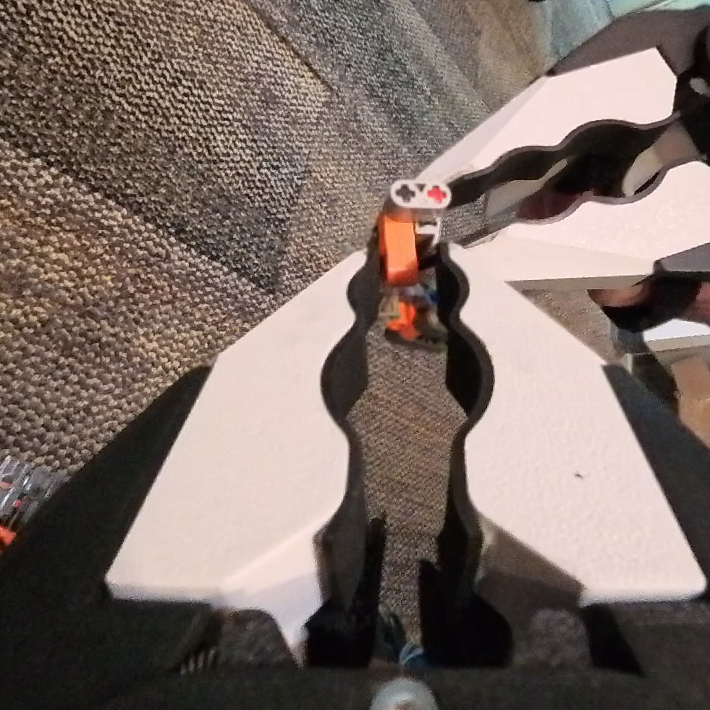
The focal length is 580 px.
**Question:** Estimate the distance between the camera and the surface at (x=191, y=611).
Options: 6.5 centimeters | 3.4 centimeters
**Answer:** 6.5 centimeters

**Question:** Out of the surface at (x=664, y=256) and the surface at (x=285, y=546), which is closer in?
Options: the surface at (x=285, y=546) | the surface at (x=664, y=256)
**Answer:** the surface at (x=285, y=546)

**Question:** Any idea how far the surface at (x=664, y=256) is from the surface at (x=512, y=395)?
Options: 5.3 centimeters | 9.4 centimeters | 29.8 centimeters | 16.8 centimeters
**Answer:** 9.4 centimeters

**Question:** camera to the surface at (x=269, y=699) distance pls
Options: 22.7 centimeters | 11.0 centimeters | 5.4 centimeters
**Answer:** 5.4 centimeters

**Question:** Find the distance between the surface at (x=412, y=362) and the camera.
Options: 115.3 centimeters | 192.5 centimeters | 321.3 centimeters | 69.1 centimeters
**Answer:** 69.1 centimeters

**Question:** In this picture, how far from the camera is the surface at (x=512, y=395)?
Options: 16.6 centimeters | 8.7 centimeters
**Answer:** 8.7 centimeters

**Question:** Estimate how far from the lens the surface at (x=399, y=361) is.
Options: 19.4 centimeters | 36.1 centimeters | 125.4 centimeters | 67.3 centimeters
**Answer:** 67.3 centimeters

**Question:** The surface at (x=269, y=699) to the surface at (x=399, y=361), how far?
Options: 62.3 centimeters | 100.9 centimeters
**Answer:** 62.3 centimeters

